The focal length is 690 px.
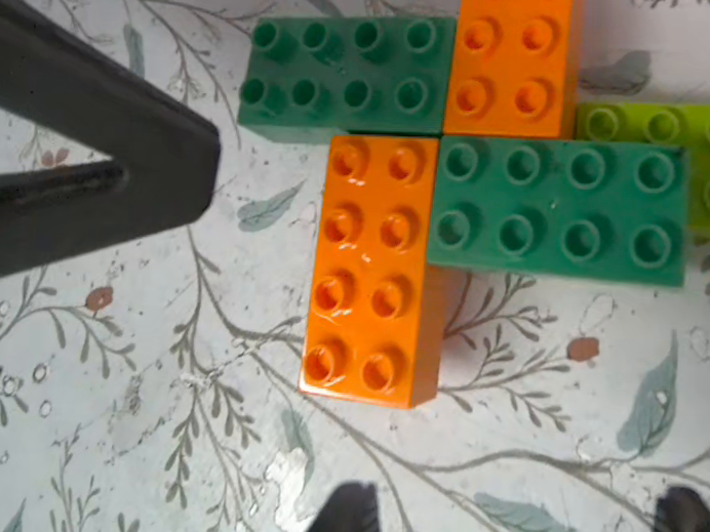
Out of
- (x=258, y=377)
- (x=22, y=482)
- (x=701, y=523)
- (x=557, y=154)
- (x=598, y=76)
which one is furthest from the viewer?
(x=22, y=482)

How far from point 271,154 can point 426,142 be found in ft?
0.264

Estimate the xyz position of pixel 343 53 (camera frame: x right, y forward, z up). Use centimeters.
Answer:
(-0.3, 20.1, 5.8)

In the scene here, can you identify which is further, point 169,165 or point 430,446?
point 430,446

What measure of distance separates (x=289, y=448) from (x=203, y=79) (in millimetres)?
126

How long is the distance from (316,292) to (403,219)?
28 millimetres

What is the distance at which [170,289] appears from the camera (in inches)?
10.22

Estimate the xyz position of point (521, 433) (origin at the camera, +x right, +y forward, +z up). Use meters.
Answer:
(0.048, 0.200, -0.043)

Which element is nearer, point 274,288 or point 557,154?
point 557,154

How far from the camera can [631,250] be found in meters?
0.153

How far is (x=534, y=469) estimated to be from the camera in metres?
0.197

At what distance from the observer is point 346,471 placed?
223 millimetres

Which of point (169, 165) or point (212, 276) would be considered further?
point (212, 276)

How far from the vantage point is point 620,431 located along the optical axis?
0.187 meters

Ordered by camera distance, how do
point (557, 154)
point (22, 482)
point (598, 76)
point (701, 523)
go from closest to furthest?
1. point (701, 523)
2. point (557, 154)
3. point (598, 76)
4. point (22, 482)

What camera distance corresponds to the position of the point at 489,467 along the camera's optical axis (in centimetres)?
20.3

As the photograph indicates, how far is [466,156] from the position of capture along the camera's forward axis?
173mm

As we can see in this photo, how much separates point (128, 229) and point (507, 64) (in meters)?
0.098

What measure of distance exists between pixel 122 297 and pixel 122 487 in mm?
57

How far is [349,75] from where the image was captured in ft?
0.655

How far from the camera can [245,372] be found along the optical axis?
0.795 ft

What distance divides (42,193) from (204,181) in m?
0.026

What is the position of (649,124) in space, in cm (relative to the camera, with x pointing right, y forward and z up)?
(7.9, 17.0, 3.5)
